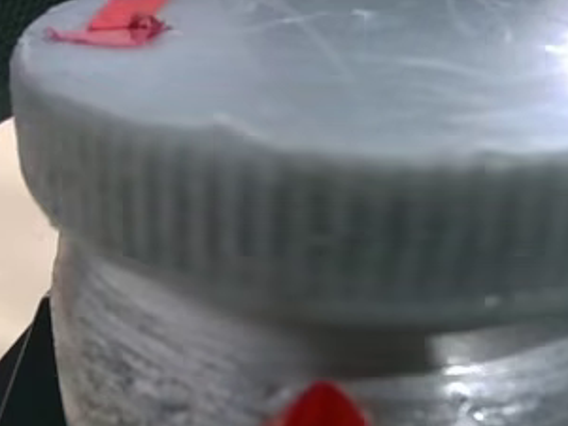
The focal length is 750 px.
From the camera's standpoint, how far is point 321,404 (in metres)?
0.06

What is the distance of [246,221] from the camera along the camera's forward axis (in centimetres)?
5.2

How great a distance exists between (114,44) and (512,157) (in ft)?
0.10

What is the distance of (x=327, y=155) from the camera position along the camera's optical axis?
5.0 cm

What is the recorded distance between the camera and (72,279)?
0.06m

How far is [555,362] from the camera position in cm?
5.7

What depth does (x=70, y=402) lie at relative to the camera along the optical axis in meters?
0.06

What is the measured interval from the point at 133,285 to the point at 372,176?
2.0 cm

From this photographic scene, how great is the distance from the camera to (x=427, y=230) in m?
0.05

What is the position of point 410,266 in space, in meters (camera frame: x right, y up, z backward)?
(0.009, -0.004, -0.051)

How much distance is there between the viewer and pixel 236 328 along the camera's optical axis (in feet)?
0.18

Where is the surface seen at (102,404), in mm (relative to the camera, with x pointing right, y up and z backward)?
(-14, -15, -57)

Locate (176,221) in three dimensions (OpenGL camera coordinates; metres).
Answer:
(-0.008, -0.001, -0.053)

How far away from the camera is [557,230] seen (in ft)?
0.17
